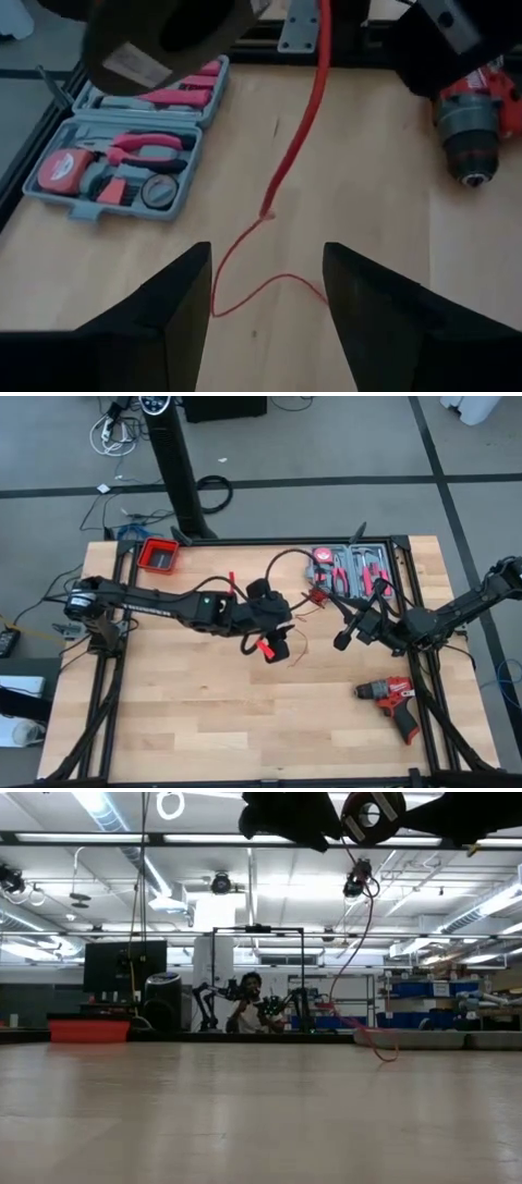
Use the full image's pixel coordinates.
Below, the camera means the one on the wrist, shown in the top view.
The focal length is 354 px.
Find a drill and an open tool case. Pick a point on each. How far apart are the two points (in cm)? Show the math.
Drill: at (475, 109), depth ≈ 33.8 cm
Open tool case: at (127, 163), depth ≈ 41.8 cm
Offset across the image ≈ 36.4 cm
Depth offset = 41.8 − 33.8 = 8.0 cm
Distance = √(offset across the image² + depth offset²) = √(36.4² + 8.0²) = 37.3 cm
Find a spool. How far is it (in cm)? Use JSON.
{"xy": [159, 43], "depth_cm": 9.5}
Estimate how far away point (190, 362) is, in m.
0.08
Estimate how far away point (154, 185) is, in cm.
39.6
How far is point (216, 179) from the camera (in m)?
0.41
